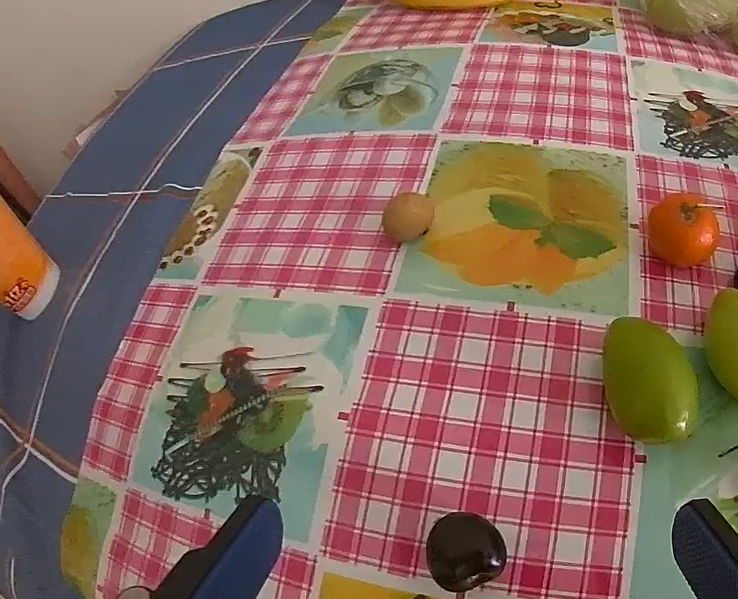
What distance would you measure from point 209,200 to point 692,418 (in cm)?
31.7

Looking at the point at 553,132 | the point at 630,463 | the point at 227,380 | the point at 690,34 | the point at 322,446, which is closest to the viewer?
the point at 630,463

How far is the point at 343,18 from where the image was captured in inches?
17.34

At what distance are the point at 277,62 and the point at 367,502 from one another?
407mm

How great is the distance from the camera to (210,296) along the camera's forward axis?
10.57 inches

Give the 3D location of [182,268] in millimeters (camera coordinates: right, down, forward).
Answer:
(-122, -23, 290)

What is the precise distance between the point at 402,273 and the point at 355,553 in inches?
5.27

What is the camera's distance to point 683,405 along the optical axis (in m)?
0.14

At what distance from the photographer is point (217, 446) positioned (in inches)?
8.44

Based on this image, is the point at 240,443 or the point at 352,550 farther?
the point at 240,443

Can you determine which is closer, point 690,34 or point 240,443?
point 240,443

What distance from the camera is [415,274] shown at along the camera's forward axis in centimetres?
23.4

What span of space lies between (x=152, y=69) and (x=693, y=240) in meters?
0.66

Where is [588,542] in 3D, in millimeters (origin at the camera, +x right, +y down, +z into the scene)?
(80, 92, 146)

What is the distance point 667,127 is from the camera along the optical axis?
249mm

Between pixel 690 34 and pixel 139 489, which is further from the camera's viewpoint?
pixel 690 34

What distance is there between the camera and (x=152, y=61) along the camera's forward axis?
2.246 feet

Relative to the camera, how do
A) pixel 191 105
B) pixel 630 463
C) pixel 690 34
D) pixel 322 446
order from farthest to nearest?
pixel 191 105
pixel 690 34
pixel 322 446
pixel 630 463

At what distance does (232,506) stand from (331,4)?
52.7 cm

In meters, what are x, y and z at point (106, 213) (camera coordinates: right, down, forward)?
(-0.234, -0.081, 0.366)

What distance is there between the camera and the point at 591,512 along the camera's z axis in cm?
15.2

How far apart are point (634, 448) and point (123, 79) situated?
3.073 feet

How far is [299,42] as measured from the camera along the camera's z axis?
0.43 meters
